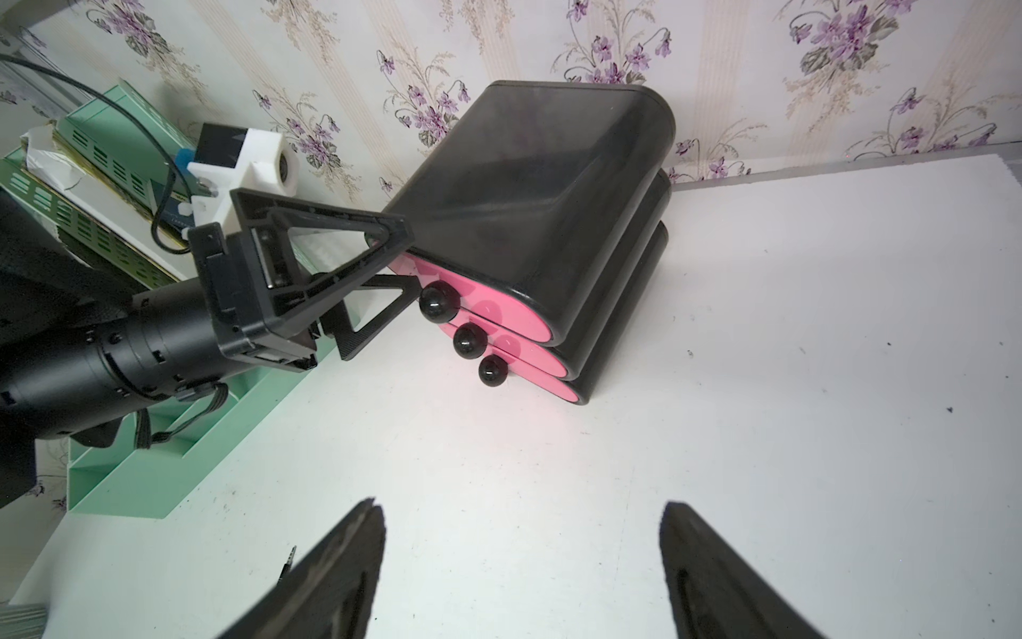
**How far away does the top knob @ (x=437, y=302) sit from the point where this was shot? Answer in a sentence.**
That's 25.2 centimetres.

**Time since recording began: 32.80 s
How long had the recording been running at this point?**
It had been running for 32.80 s.

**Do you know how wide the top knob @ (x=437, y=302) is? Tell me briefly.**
The top knob @ (x=437, y=302): about 2.9 centimetres.

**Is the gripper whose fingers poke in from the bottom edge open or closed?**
It is open, with its two fingers spread well apart.

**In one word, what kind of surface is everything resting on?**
Table

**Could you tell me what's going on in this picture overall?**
A black robotic arm with an open-framed gripper reaches in from the left toward a stack of three black units with pink fronts and round black knobs. They sit on a white surface against a wall with purple floral wallpaper, and a pale green rack-like object stands on the left. Two blurry dark gripper fingers show at the bottom edge.

